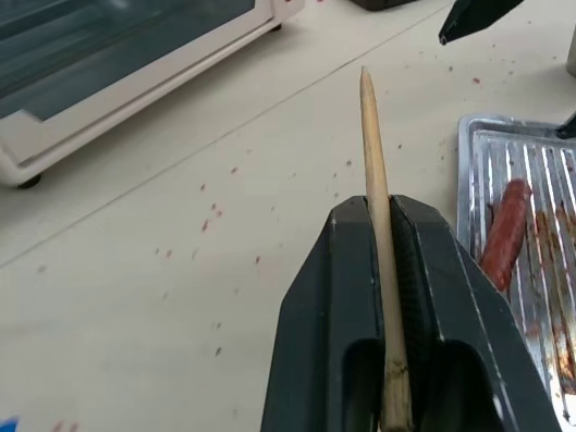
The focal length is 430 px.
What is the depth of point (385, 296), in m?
0.074
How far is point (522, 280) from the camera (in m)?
0.216
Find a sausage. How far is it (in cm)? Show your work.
Location: (504, 231)
Edge pixels: (490, 228), (523, 239)
Apparent size = √((523 − 490)² + (239 − 228)²) = 35 px
Actual size ≈ 1.8 cm
Depth = focal length × actual size ÷ apparent size = 430 × 1.8 ÷ 35 = 22.1 cm
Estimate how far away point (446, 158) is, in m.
0.291
